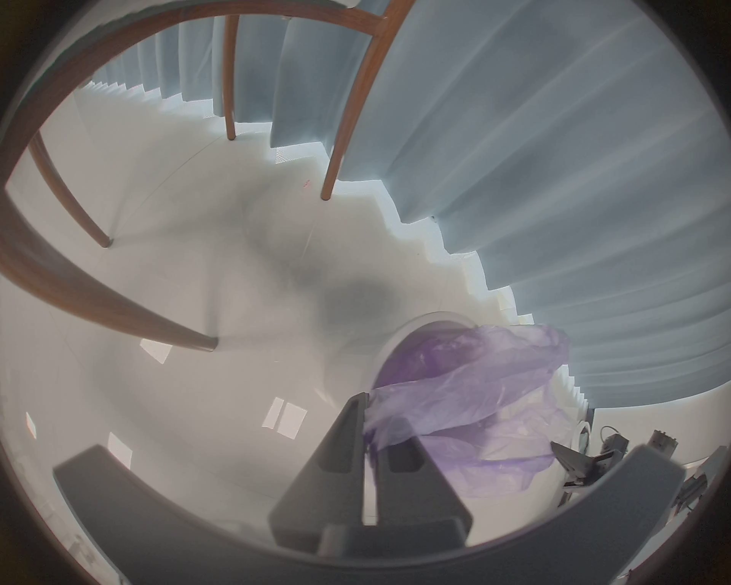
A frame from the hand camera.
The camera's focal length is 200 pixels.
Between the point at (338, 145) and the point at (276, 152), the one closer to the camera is the point at (338, 145).
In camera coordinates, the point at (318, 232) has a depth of 441 mm.
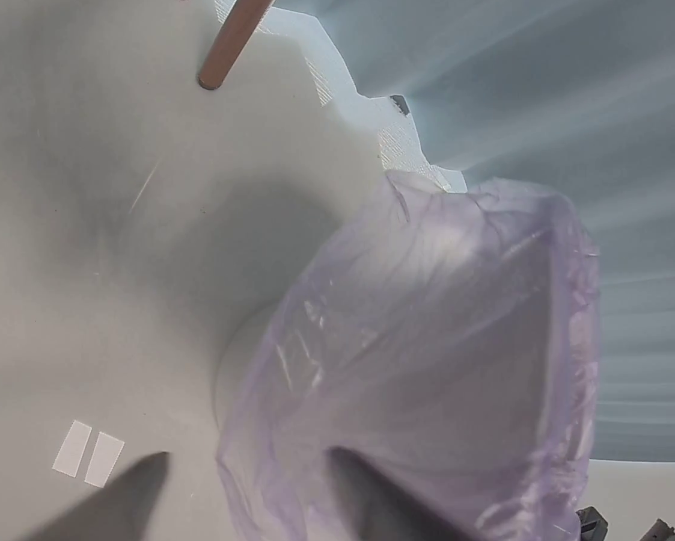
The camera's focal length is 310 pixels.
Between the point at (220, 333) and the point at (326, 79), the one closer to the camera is the point at (220, 333).
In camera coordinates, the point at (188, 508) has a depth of 194 mm.
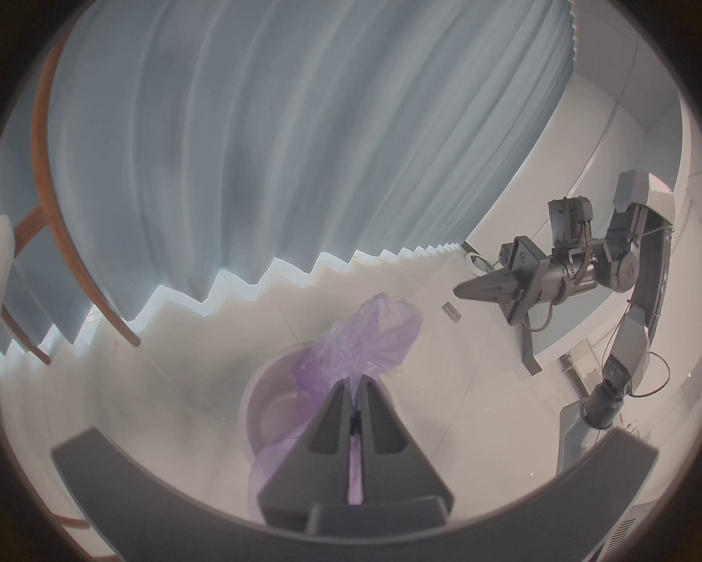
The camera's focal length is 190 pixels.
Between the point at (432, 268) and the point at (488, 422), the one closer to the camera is the point at (488, 422).
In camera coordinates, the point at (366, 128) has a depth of 361 mm.
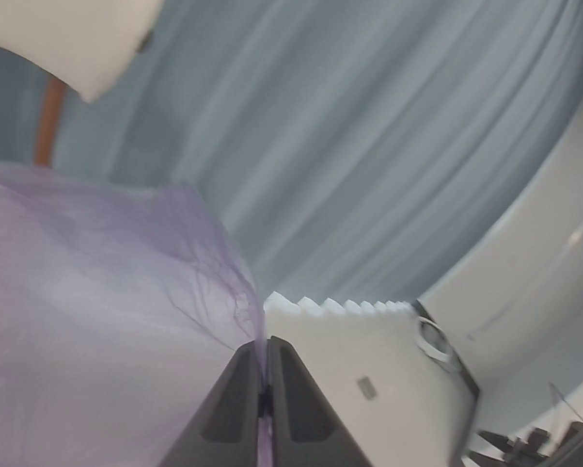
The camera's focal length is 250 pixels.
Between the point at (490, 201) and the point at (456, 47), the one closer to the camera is the point at (456, 47).
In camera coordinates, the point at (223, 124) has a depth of 461 mm.
